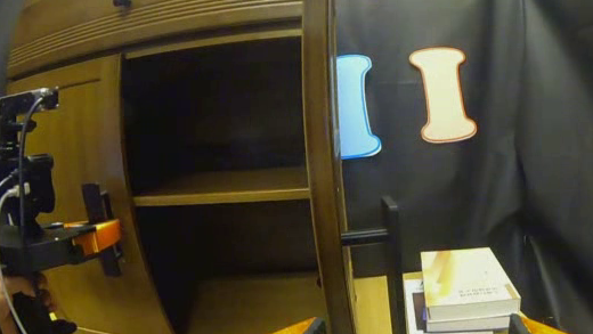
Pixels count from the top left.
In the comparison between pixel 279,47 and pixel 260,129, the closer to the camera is pixel 279,47.
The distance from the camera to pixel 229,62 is 23.3 in.
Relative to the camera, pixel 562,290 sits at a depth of 29.6 in.
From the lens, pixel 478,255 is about 28.8 in away.
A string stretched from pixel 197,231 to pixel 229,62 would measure 19.5 in.
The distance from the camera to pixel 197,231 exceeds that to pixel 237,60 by 12.2 in.
